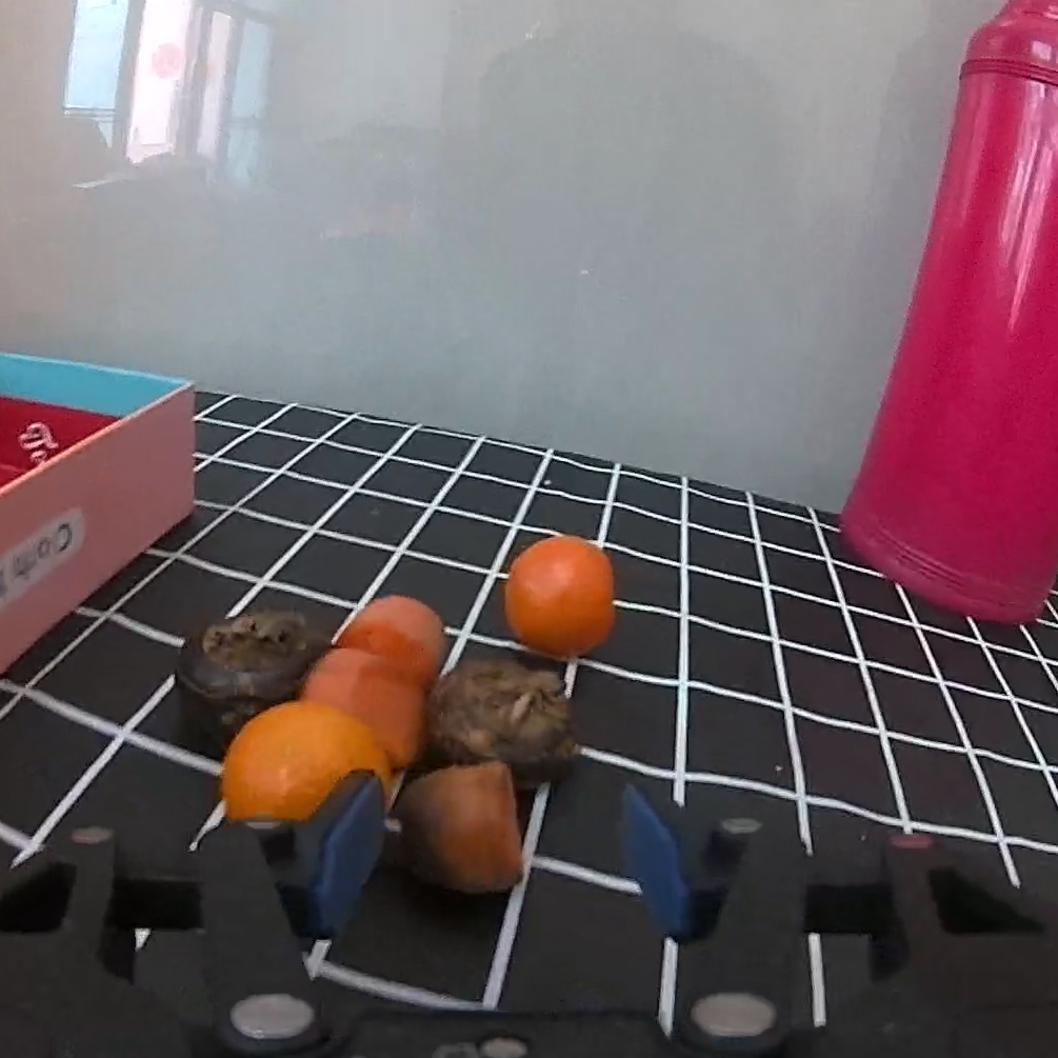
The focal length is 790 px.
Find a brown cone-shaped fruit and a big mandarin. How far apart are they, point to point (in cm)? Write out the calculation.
Brown cone-shaped fruit: at (468, 823), depth ≈ 16.8 cm
Big mandarin: at (300, 760), depth ≈ 16.7 cm
Offset in the image plane ≈ 4.0 cm
Depth offset = 16.8 - 16.7 = 0.1 cm
Distance = √(offset in the image plane² + depth offset²) = √(4.0² + 0.1²) = 4.0 cm
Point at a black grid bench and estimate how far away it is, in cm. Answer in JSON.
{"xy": [895, 734], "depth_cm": 26.7}
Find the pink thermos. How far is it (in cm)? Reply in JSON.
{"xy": [1042, 313], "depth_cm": 29.6}
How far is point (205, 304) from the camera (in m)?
0.486
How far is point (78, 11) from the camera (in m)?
0.384
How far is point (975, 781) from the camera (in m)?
0.248
